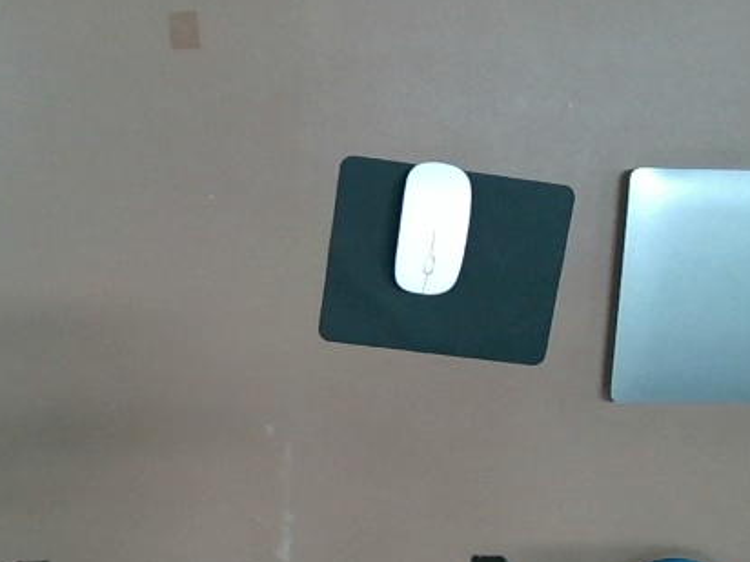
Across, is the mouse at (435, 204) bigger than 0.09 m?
no
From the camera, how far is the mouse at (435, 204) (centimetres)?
I'd say 59.7 cm.
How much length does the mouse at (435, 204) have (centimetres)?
Probably 11.4 cm.
